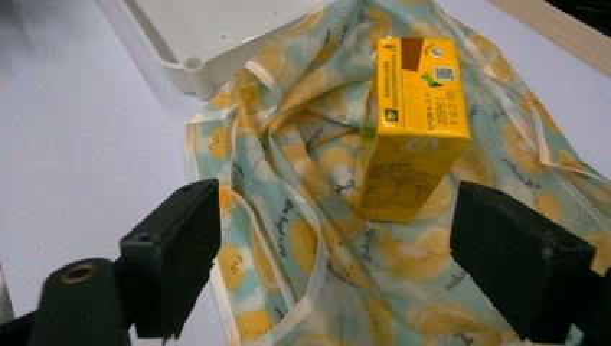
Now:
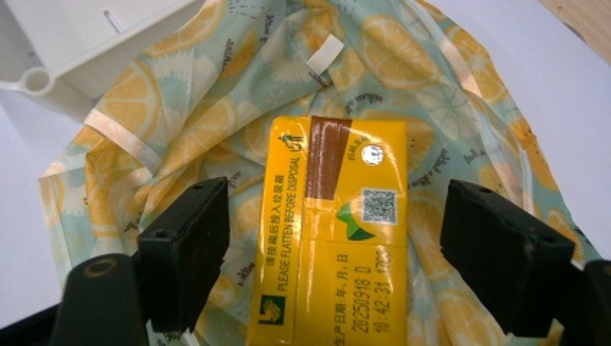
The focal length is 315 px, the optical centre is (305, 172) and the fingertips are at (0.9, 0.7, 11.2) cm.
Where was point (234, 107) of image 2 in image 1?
[328, 73]
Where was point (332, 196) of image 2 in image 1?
[417, 69]
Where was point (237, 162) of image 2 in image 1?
[319, 122]
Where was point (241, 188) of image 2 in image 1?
[322, 140]
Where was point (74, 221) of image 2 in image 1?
[202, 158]
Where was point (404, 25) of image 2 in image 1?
[438, 29]
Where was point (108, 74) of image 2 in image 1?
[229, 67]
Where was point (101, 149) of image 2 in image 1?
[247, 89]
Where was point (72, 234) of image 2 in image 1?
[201, 166]
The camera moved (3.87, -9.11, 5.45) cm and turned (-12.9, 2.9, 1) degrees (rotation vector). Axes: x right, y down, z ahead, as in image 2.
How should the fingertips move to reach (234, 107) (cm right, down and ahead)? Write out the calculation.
In image 1: (328, 73)
Lens distortion: small
Without the rotation = (328, 73) rotated by (12.9, -2.9, -1) degrees = (311, -12)
Disparity in y = -12 - 107 = -119 px
Pixels from centre = -12 - 172 = -184 px
Depth = (focal length * move down - pixels from centre * move ahead) / disparity = (315 * (-9.11) - (-184) * 5.45) / (-119) = (-2869.65 - (-1002.8)) / (-119) = -1866.85 / (-119) = 15.7 cm
Right of the camera = (x - centre x) * depth / focal length = (234 - 305) * 15.7 / 315 = -3.5 cm
Down from the camera = (y - centre y) * depth / focal length = (107 - 172) * 15.7 / 315 = -3.2 cm
Offset = (right, down, depth) - fingertips = (-3.5, -3.2, 15.7) - (0.9, 0.7, 11.2) = (-4.4, -3.9, 4.5) cm
Would the fingertips close on that exact spot? no
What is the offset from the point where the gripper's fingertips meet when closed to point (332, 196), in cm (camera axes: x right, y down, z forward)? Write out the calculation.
In image 1: (417, 69)
Lens distortion: small
Without the rotation = (417, 69) rotated by (12.9, -2.9, -1) degrees = (408, -17)
Disparity in y = -17 - 196 = -213 px
Pixels from centre = -17 - 172 = -189 px
Depth = (focal length * move down - pixels from centre * move ahead) / disparity = (315 * (-9.11) - (-189) * 5.45) / (-213) = (-2869.65 - (-1030.05)) / (-213) = -1839.6 / (-213) = 8.6 cm
Right of the camera = (x - centre x) * depth / focal length = (332 - 305) * 8.6 / 315 = 0.7 cm
Down from the camera = (y - centre y) * depth / focal length = (196 - 172) * 8.6 / 315 = 0.7 cm
Offset = (right, down, depth) - fingertips = (0.7, 0.7, 8.6) - (0.9, 0.7, 11.2) = (-0.2, 0.0, -2.6) cm
Would the fingertips close on that exact spot? yes
